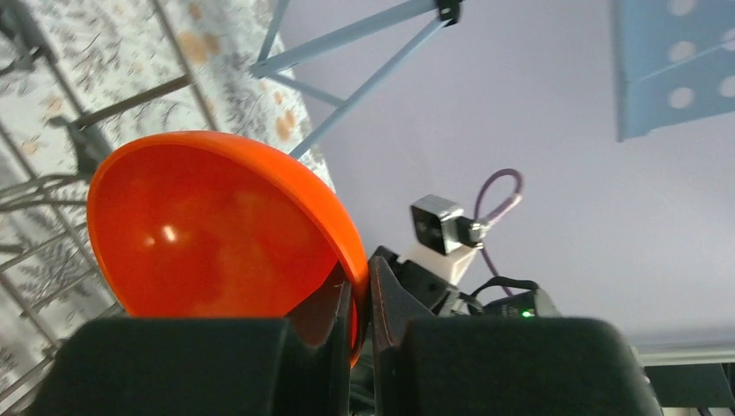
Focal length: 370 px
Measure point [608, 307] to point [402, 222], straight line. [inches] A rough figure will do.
18 in
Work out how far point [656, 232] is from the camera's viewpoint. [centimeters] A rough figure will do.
69 cm
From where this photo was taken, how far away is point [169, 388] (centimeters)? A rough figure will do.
3 cm
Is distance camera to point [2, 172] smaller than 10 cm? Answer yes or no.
no
